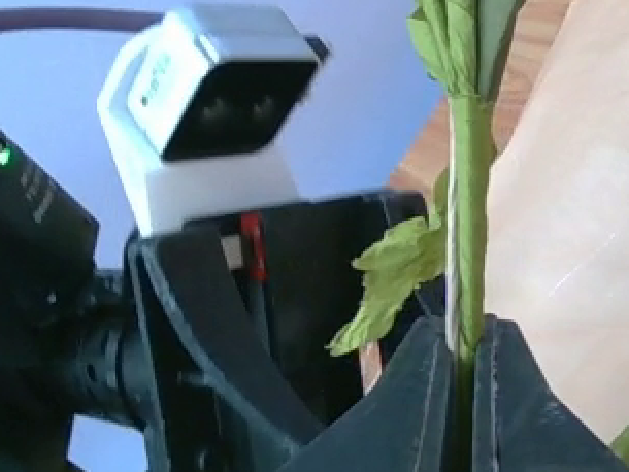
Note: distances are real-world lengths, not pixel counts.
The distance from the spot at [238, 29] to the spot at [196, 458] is 11.7 cm.
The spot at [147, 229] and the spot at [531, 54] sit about 47.4 cm from each other.
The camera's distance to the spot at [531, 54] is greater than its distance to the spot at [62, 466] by 31.8 cm.
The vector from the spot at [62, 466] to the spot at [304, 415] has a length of 14.7 cm.
